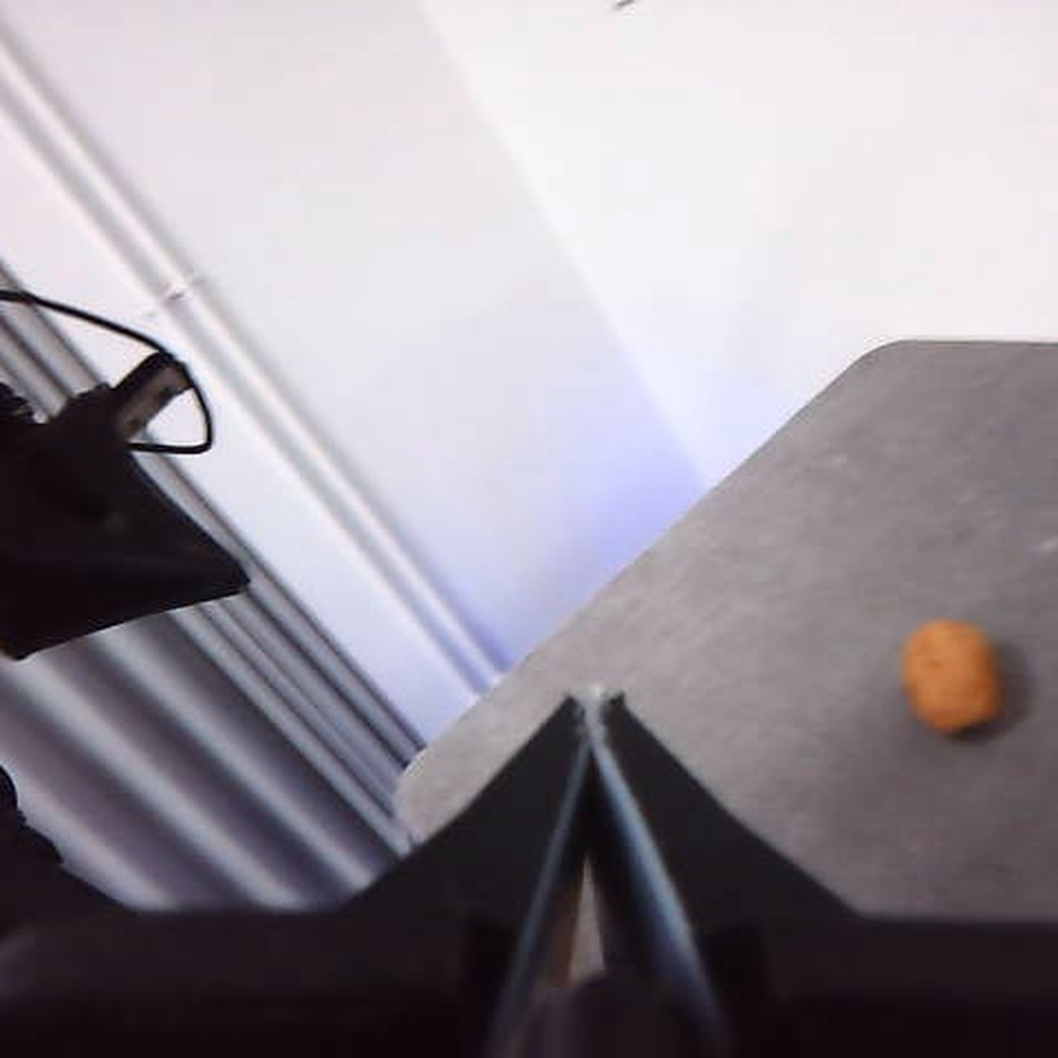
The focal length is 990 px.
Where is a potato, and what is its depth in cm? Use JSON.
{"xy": [953, 673], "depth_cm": 64.9}
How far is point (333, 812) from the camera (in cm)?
164.8
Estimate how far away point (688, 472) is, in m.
1.77
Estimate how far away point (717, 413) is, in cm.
155.7
